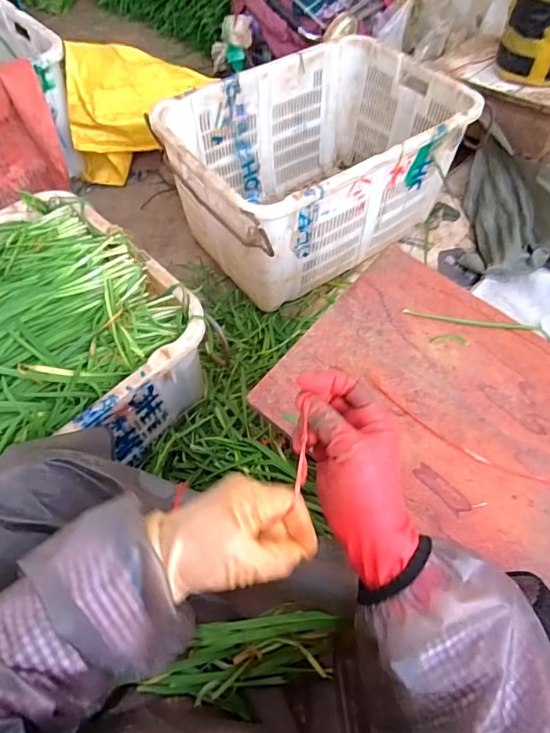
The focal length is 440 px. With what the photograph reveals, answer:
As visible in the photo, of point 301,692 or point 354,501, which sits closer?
point 354,501

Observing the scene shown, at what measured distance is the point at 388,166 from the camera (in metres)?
0.971

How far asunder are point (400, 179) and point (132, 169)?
2.889 ft

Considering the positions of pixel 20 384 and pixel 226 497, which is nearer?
pixel 226 497

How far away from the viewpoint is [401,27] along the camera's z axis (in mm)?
1492

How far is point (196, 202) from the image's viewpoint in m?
1.068

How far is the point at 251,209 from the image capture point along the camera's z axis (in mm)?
831

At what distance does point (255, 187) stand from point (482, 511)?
1121 mm

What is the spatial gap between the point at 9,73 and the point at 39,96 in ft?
0.227

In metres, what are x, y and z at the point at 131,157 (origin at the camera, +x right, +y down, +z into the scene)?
(-0.458, -0.667, 1.411)

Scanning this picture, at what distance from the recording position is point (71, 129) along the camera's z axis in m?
1.219

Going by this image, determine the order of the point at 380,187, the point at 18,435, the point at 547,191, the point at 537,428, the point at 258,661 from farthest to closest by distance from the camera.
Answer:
the point at 547,191 → the point at 380,187 → the point at 537,428 → the point at 18,435 → the point at 258,661

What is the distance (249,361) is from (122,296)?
38.9cm

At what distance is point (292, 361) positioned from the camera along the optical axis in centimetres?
64.0

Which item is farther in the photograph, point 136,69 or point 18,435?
point 136,69

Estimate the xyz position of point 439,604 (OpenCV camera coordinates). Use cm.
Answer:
(10.9, 15.8, 29.4)

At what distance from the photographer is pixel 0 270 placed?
0.686 m

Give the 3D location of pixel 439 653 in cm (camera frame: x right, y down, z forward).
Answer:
(11.1, 19.3, 29.8)

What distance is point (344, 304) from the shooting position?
69.6 centimetres

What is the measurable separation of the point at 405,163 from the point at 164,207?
0.732 meters

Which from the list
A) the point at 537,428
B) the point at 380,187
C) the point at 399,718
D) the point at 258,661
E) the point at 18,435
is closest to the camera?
the point at 399,718

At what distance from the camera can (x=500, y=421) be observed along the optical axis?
62.8cm

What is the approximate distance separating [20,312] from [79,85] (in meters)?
0.835
